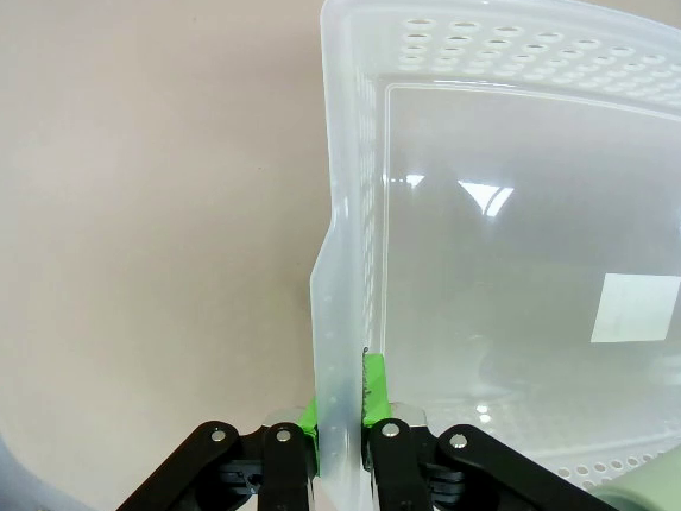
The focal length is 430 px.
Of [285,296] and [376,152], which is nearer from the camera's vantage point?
[376,152]

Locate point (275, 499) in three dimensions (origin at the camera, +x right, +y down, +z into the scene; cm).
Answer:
(-1.4, 5.2, 8.1)

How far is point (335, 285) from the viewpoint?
0.369 ft

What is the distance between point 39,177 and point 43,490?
416 mm

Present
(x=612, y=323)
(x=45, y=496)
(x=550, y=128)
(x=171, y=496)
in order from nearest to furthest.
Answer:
(x=171, y=496) < (x=550, y=128) < (x=612, y=323) < (x=45, y=496)

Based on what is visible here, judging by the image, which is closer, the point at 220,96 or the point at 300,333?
the point at 220,96

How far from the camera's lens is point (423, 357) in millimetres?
233

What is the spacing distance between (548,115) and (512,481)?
16.5 centimetres

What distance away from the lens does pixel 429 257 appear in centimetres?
21.2

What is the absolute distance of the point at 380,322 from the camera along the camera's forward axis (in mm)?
233

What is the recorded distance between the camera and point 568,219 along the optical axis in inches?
7.59

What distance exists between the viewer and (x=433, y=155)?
197mm

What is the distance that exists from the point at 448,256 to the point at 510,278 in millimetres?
35

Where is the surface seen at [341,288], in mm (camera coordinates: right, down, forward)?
(0, 9, 113)

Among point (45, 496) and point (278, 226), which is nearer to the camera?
point (278, 226)

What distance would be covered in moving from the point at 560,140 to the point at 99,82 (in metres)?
0.263

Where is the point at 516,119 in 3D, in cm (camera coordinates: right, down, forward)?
(8.2, -6.4, 18.4)

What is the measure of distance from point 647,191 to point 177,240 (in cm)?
26.1

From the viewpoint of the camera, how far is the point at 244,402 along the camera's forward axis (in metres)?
0.263

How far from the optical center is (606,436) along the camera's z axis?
22.4 centimetres

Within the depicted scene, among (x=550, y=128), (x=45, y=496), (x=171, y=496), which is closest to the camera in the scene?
(x=171, y=496)

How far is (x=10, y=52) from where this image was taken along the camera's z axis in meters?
0.233

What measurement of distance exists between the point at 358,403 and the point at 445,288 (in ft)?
0.369
